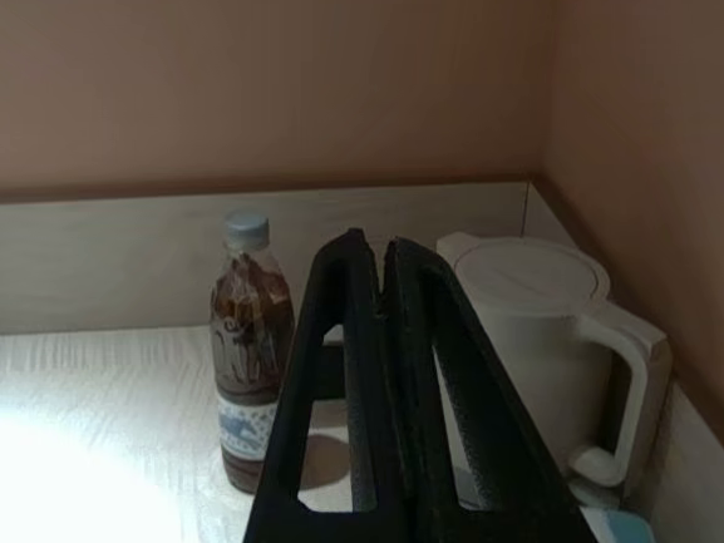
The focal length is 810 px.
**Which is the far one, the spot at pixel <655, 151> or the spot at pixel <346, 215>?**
I think the spot at pixel <346, 215>.

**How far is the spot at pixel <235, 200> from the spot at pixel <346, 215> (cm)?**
They're about 11.0 centimeters apart.

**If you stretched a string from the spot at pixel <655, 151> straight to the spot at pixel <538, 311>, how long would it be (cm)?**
That's roughly 14.6 centimeters.

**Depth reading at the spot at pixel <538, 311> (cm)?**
Roughly 53.9 centimeters.

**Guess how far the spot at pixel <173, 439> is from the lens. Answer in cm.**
70.6 centimeters from the camera.

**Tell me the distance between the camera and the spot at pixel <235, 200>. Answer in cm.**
78.5 centimeters.

